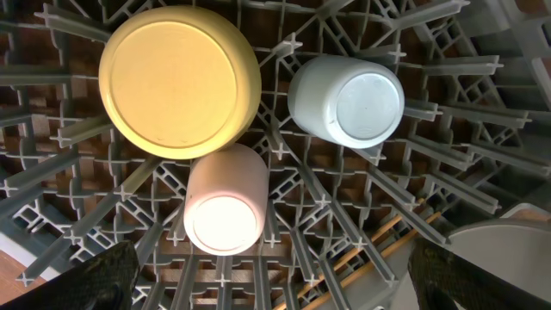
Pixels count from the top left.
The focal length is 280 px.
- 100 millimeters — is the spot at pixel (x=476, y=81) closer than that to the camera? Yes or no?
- no
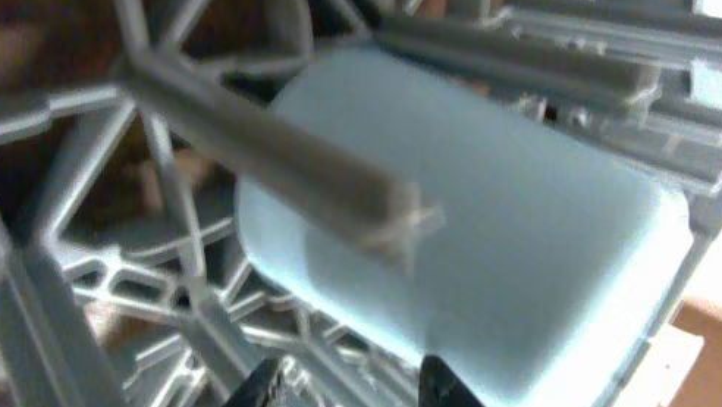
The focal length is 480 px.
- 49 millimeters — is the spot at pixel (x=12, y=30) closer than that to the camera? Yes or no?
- no
